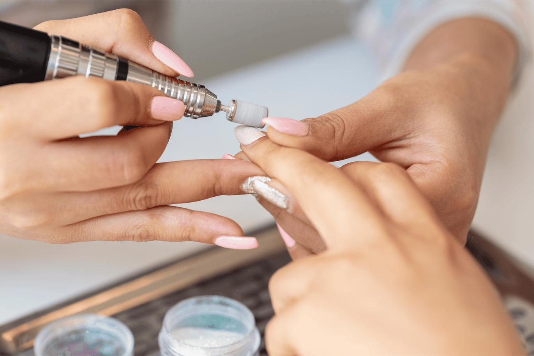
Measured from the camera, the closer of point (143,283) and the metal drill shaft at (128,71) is the metal drill shaft at (128,71).
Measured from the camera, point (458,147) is 259 millimetres away.
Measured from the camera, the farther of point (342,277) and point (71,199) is point (71,199).
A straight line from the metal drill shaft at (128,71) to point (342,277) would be 121 millimetres long.
